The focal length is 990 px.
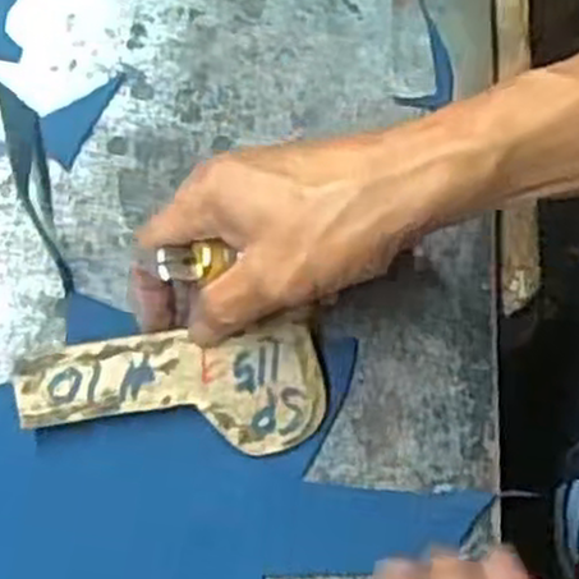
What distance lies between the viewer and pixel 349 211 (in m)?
0.360

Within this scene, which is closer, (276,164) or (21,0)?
(276,164)

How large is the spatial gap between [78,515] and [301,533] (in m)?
0.094

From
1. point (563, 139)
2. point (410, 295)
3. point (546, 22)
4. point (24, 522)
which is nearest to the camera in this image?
point (563, 139)

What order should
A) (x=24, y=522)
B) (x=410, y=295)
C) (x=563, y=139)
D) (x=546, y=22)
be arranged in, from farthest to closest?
1. (x=546, y=22)
2. (x=410, y=295)
3. (x=24, y=522)
4. (x=563, y=139)

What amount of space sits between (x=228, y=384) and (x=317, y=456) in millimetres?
51

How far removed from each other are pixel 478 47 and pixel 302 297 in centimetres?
20.3

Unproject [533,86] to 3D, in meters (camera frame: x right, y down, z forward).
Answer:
(0.088, -0.073, 0.357)

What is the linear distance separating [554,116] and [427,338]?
0.450 feet

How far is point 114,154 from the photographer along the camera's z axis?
1.574 feet

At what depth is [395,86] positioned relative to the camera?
0.496 meters

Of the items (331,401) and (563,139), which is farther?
(331,401)

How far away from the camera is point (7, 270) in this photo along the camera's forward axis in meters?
0.456

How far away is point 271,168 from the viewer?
14.86 inches

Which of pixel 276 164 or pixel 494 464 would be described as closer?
pixel 276 164

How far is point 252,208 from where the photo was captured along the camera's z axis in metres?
0.377

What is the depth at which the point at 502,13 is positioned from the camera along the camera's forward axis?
52.1cm

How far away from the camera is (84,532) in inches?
16.39

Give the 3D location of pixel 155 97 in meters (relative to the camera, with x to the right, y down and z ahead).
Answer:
(-0.068, -0.097, 0.491)

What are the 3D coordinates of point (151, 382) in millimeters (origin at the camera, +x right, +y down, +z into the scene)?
(-60, 40, 428)

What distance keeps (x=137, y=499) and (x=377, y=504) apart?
0.336 feet

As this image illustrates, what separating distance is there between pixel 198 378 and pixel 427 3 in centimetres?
23.5

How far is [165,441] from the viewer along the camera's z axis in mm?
427
